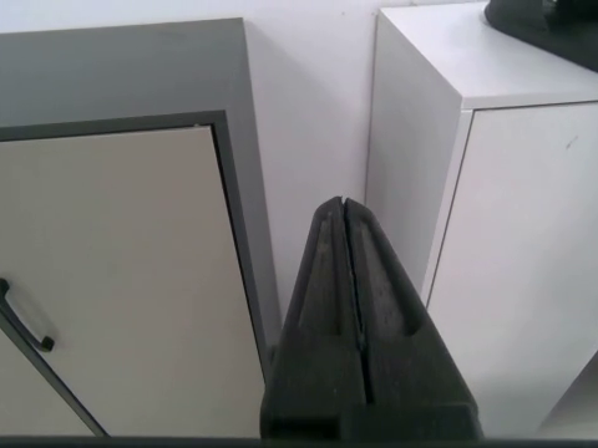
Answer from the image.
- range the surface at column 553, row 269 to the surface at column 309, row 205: 383 millimetres
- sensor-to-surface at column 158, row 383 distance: 533 millimetres
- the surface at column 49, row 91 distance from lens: 347 millimetres
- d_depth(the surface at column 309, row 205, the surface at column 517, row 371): 134 millimetres
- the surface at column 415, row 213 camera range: 426 millimetres
